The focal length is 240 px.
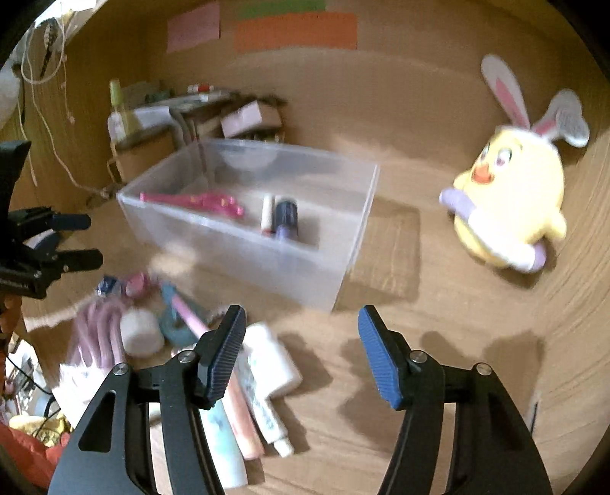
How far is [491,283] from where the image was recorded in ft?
0.714

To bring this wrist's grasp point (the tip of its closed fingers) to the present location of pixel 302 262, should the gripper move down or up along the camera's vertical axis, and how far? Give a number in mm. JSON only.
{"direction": "up", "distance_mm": 30}

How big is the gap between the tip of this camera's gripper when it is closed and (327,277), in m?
0.043

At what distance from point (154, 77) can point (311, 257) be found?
0.571 metres

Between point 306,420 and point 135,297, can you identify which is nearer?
point 306,420

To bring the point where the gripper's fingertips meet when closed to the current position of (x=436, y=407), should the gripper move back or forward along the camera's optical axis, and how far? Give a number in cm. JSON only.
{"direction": "back", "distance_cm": 8.2}

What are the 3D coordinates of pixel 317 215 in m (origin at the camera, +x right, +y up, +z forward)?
(0.022, 0.047, 0.296)

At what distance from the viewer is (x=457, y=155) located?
279 millimetres

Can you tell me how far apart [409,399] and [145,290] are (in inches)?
9.49

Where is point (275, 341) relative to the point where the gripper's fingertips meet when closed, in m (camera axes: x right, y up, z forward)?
(-0.018, -0.026, 0.029)

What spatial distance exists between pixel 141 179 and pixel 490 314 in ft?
1.405

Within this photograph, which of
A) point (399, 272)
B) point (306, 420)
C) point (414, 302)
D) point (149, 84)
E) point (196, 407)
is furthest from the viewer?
point (149, 84)

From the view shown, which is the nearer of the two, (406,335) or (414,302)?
(406,335)

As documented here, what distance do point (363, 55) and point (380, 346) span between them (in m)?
0.357

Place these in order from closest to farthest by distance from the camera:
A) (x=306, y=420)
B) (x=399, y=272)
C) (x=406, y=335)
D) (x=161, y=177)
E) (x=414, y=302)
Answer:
(x=306, y=420) → (x=406, y=335) → (x=414, y=302) → (x=399, y=272) → (x=161, y=177)

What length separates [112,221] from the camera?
0.970 ft

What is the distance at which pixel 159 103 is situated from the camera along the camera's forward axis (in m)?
0.294

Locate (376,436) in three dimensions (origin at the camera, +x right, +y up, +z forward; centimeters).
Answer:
(5.5, -13.3, 12.5)

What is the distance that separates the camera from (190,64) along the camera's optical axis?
12.46 inches

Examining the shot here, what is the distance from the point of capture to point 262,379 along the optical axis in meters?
0.135

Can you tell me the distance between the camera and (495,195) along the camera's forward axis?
17.7 cm

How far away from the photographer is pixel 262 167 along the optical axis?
0.997 feet

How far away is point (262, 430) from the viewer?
0.121m

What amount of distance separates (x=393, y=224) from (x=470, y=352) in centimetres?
18.4

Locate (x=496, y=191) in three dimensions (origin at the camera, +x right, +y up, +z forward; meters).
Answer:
(0.205, 0.064, 0.176)

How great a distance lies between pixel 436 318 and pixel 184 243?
0.843ft
